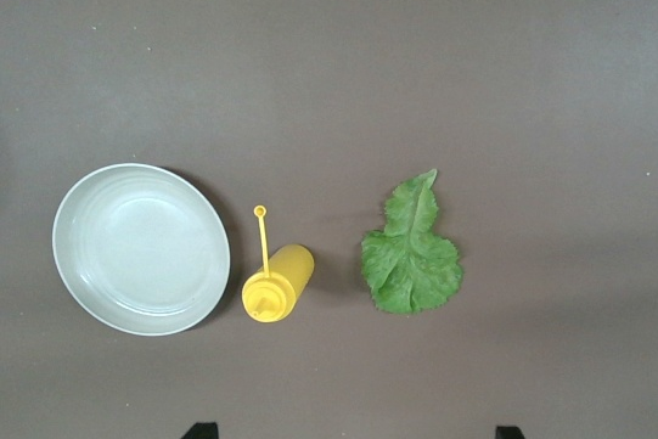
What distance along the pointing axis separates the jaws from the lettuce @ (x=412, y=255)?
37.6 centimeters
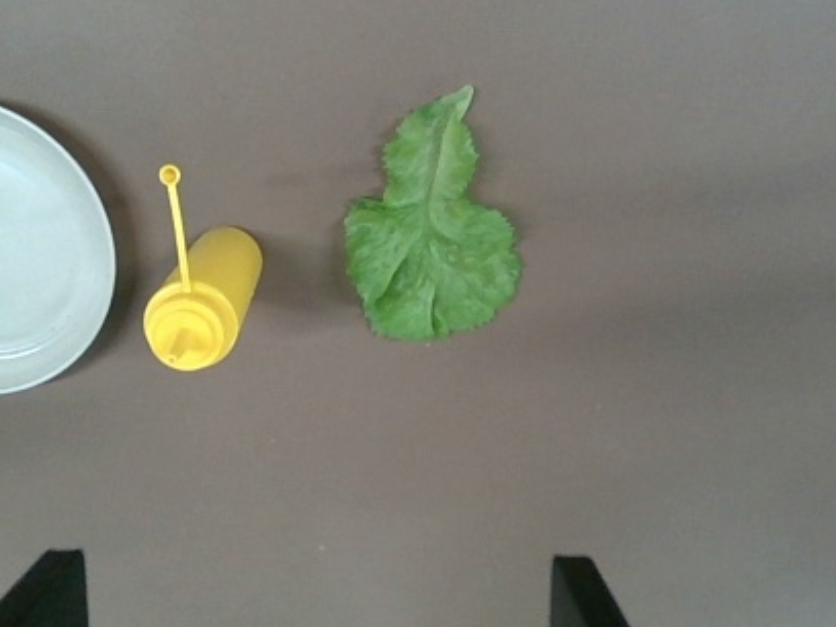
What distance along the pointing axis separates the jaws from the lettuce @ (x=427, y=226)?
35.7 centimeters
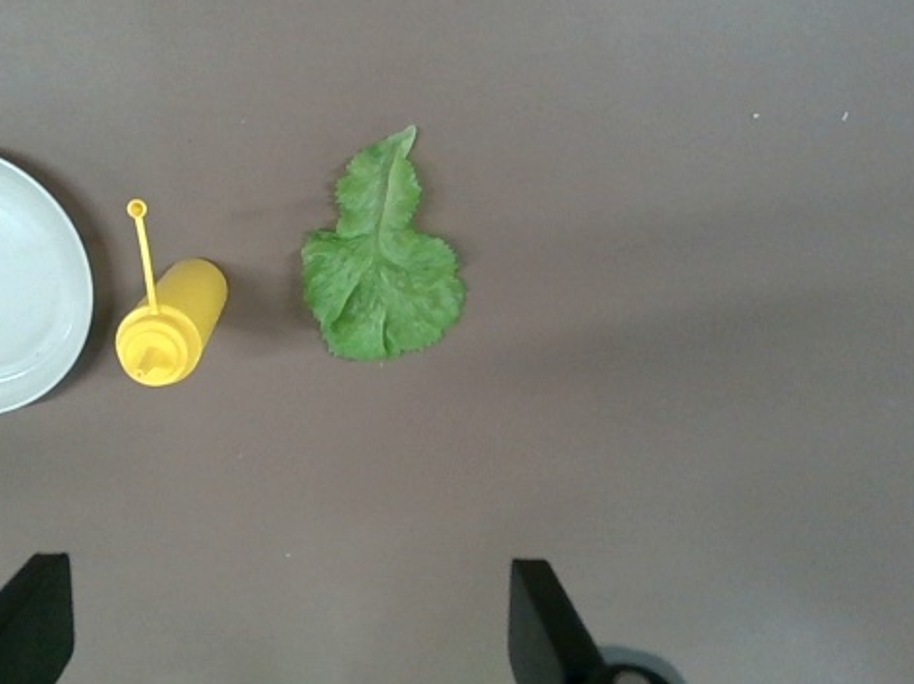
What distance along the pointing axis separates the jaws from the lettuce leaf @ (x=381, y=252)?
37.1 centimeters
